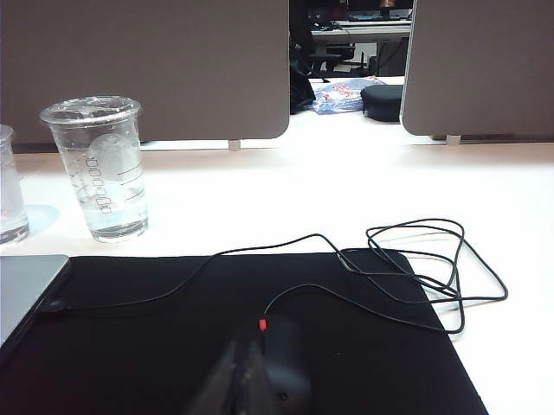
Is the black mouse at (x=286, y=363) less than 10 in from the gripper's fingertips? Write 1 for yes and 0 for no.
1
